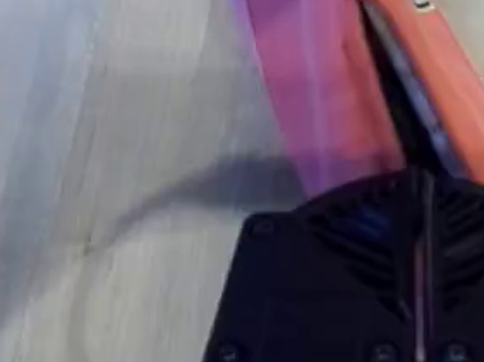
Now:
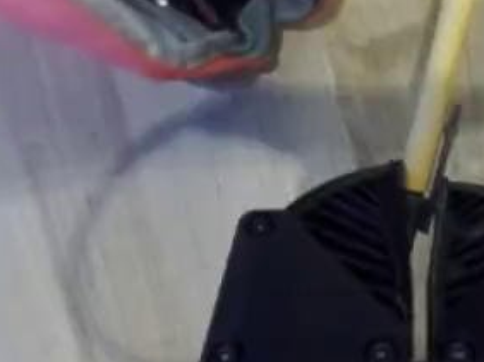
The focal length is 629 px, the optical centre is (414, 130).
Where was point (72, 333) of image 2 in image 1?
out of view
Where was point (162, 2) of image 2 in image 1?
hidden
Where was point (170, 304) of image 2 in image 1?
out of view
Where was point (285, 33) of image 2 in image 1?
out of view
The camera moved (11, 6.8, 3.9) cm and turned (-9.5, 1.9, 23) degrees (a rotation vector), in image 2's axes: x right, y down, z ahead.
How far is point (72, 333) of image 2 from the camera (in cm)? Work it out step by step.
In image 1: out of view, so can't triangulate
Depth: about 27.9 cm
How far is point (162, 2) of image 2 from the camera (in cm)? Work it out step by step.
In image 1: hidden, so can't triangulate
Depth: about 23.6 cm
